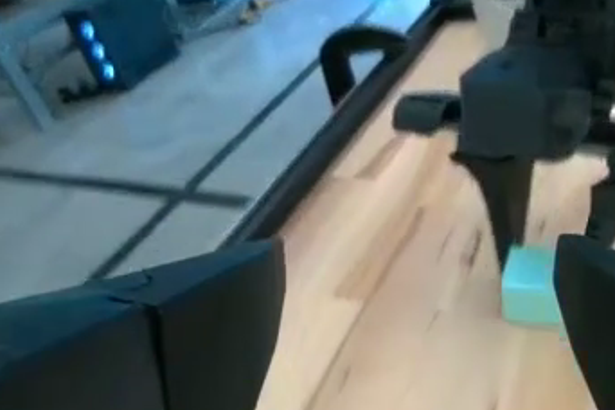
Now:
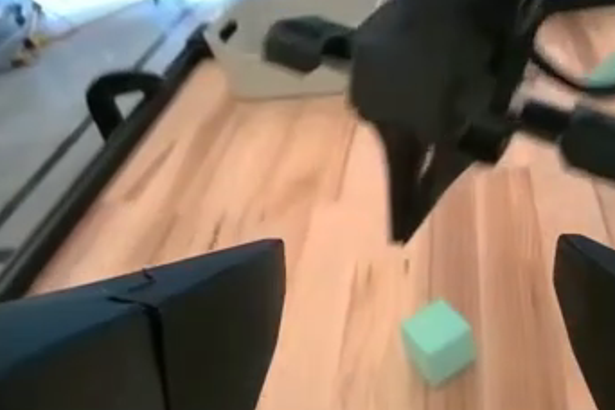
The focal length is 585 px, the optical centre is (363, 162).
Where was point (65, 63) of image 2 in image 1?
[282, 25]
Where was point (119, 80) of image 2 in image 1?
[358, 36]
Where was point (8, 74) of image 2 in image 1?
[233, 32]
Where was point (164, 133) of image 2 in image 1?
hidden
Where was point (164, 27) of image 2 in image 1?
out of view
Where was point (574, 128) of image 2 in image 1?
moved
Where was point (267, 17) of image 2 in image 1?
out of view
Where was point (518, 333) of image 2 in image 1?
out of view
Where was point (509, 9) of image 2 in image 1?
moved
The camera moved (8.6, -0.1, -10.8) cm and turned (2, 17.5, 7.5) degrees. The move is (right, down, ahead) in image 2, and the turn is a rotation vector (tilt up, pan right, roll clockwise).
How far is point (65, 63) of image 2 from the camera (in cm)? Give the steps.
In image 1: (282, 25)
Lens distortion: small
With the camera's turn undone = (282, 25) rotated by (-2, -17.5, -7.5) degrees = (69, 59)
Shift in x = 69 - 65 = 4 px, too small to triangulate
Depth ≈ 324.0 cm
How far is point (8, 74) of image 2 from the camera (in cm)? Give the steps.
In image 1: (233, 32)
Lens distortion: small
With the camera's turn undone = (233, 32) rotated by (-2, -17.5, -7.5) degrees = (10, 71)
Shift in y = 71 - 74 = -3 px, too small to triangulate
Depth ≈ 328.2 cm
